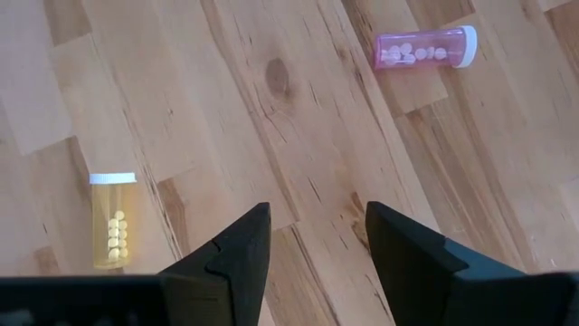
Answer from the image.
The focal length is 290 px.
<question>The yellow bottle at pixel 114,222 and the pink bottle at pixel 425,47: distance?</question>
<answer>Around 253 mm.</answer>
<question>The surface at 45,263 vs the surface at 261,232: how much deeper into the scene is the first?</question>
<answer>Around 126 mm.</answer>
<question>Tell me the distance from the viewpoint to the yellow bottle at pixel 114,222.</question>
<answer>Around 205 mm.</answer>
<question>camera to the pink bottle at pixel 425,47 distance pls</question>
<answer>Around 207 mm.</answer>
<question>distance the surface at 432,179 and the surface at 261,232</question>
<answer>Around 163 mm.</answer>
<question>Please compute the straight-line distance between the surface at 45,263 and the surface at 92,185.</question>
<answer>Around 76 mm.</answer>
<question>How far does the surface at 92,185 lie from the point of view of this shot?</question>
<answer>Around 193 mm.</answer>
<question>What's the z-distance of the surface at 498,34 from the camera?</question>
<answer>Around 211 mm.</answer>
